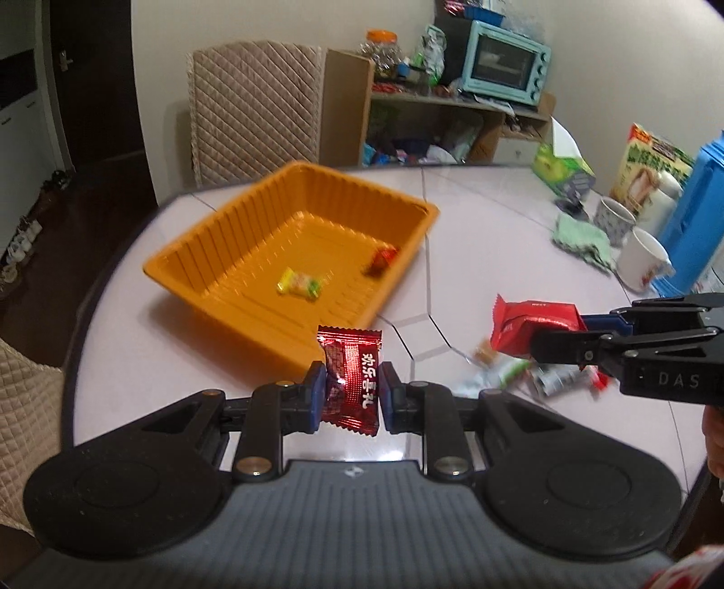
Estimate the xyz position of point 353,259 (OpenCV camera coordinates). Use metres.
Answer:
(-0.001, -0.033, 0.415)

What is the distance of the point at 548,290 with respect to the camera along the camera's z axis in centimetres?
41.8

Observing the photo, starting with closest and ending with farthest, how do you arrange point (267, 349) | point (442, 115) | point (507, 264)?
point (267, 349) < point (507, 264) < point (442, 115)

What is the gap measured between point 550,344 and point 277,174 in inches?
14.96

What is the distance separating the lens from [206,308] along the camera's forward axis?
254 mm

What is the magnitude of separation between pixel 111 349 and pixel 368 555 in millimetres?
357

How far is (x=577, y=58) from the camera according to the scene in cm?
91.9

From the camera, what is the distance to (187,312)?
1.092 ft

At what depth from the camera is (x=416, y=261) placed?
43.0cm

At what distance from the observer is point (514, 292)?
0.407 m

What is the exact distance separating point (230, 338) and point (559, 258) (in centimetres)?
49.9

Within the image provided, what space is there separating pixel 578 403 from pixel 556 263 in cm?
25.1

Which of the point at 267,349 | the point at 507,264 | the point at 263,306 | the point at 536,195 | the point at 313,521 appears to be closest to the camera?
the point at 313,521

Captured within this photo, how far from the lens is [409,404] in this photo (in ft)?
0.330

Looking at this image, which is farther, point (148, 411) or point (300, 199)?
point (300, 199)

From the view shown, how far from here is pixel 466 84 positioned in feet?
3.447

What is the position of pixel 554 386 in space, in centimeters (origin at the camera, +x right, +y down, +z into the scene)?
(19.9, 9.9, 28.3)

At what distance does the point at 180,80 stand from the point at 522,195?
1.185m

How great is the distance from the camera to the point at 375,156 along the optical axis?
1.128 metres

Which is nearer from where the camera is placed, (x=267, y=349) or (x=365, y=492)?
(x=365, y=492)

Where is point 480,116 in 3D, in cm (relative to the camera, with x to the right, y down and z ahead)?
(51.5, -69.0, 118.2)

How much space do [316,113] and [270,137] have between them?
17.3 cm

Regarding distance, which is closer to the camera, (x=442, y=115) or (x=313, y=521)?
(x=313, y=521)
